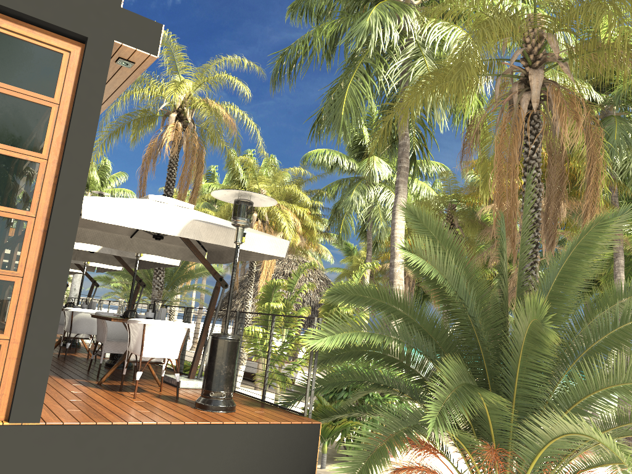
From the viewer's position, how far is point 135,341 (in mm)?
5689

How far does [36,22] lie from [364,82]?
410 inches

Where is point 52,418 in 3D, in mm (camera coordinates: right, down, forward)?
(-1982, 1439, 4111)

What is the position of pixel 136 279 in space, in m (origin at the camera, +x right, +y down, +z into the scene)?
(-3.27, 0.97, 9.97)

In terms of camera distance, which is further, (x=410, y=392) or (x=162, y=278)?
(x=162, y=278)

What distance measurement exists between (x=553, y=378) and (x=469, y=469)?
1.35 m

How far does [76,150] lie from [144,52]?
104 centimetres

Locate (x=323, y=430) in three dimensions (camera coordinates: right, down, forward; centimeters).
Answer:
(15, 407, 1092)

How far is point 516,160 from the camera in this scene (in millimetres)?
8263

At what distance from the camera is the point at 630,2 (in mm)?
9070

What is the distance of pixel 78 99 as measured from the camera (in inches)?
167

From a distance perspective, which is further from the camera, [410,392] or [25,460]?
[410,392]

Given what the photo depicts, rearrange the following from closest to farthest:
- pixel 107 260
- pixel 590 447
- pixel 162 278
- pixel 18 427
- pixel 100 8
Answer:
pixel 18 427
pixel 100 8
pixel 590 447
pixel 107 260
pixel 162 278

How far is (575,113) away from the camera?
8.20 m

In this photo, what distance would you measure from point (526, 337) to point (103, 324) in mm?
4961

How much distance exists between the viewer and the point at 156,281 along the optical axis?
1993 centimetres

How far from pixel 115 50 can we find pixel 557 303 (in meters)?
4.94

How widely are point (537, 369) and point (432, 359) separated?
1111 mm

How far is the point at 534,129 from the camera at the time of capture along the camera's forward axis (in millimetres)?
9036

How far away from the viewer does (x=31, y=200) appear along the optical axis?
409 cm

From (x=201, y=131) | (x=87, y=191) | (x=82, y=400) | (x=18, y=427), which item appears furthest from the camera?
(x=87, y=191)

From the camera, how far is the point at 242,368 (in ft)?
74.1

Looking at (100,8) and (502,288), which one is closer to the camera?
(100,8)
